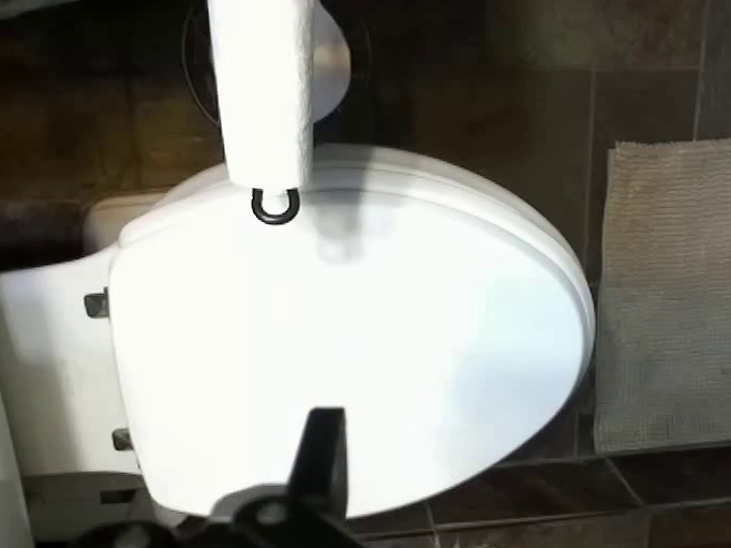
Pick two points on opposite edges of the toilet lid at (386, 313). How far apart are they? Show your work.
Real span ~ 43.8 cm
Edges: (122, 391), (577, 258)
Apparent span = sqrt((577 - 122)**2 + (391 - 258)**2) = 474 px
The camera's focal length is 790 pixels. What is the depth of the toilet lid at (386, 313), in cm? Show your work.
Depth = focal length * real span / apparent span = 790 * 43.8 / 474 = 73.0 cm
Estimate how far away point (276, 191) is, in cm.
49.9
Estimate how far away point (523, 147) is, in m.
1.067
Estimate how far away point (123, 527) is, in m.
0.109
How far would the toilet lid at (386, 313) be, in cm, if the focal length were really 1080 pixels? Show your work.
Depth = focal length * real span / apparent span = 1080 * 43.8 / 474 = 99.8 cm
